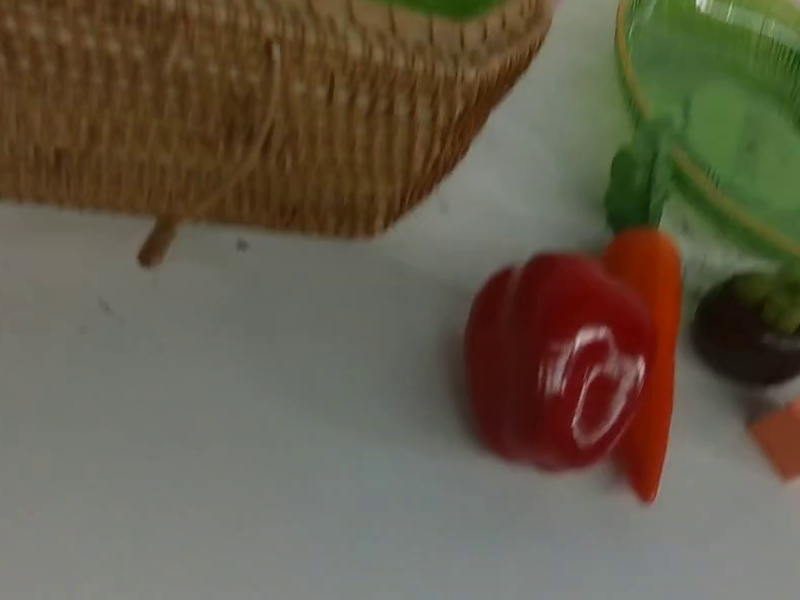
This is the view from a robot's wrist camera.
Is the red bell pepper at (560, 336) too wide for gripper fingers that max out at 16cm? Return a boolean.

false

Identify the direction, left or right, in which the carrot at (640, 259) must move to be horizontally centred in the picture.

left

